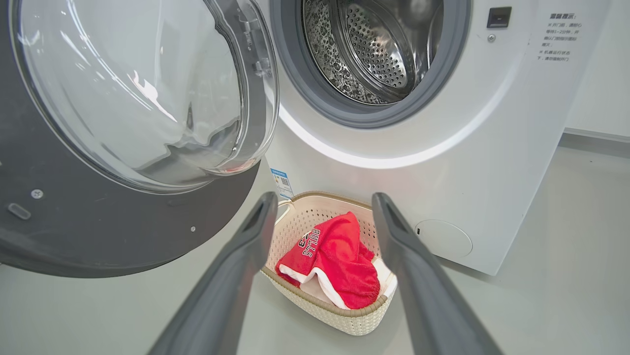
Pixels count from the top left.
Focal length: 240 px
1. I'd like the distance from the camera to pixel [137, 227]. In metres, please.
0.238 m
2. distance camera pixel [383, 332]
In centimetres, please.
42.7 cm
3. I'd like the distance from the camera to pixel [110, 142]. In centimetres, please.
19.9 cm
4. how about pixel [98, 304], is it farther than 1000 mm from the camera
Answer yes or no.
No
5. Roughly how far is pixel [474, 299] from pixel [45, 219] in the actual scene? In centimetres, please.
59.8 cm
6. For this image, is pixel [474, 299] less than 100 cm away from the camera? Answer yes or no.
Yes
